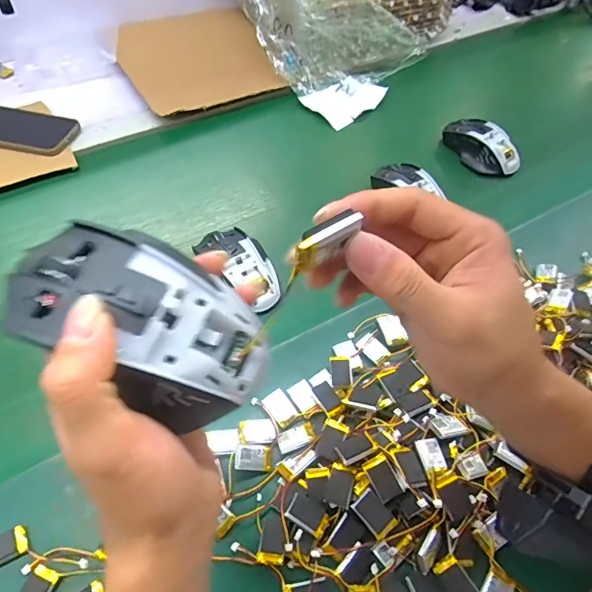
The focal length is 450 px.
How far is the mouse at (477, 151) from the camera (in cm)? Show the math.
Endpoints: (458, 120), (510, 176)
Actual size ≈ 10.8 cm
Size in the image = √((510 − 458)² + (176 − 120)²) = 76 px
Depth = focal length × actual size ÷ size in the image = 450 × 10.8 ÷ 76 = 63.9 cm
